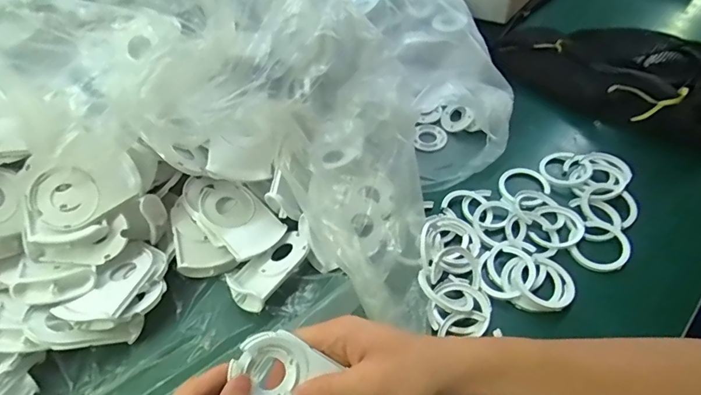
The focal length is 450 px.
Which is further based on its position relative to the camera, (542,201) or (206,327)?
(542,201)

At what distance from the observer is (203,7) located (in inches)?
16.47

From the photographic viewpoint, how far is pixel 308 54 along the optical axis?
45.5 centimetres

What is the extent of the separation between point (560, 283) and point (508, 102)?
0.711 feet

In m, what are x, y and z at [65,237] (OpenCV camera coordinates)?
(-0.235, 0.033, 0.370)

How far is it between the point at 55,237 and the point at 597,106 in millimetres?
562

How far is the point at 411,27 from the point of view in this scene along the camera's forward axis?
1.906 ft

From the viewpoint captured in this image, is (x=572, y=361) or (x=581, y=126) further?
(x=581, y=126)

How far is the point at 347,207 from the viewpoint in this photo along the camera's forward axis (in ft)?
1.402

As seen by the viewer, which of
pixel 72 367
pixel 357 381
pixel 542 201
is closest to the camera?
pixel 357 381

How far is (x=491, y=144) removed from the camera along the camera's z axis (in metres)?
0.498

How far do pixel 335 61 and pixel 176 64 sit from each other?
0.512 feet

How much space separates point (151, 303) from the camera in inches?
14.85

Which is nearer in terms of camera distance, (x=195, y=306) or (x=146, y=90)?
(x=146, y=90)

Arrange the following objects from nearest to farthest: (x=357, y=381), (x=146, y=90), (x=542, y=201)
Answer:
(x=357, y=381)
(x=146, y=90)
(x=542, y=201)

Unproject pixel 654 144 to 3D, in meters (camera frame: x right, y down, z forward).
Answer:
(0.350, -0.061, 0.518)

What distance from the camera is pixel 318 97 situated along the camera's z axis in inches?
19.53

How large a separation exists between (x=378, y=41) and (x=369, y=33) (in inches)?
0.50

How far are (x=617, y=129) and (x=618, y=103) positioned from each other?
4.7cm

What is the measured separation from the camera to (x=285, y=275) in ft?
1.295

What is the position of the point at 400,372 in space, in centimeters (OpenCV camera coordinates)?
(3.3, 11.3, 29.1)

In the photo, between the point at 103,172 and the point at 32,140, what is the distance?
0.179 feet

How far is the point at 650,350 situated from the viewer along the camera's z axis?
0.992ft
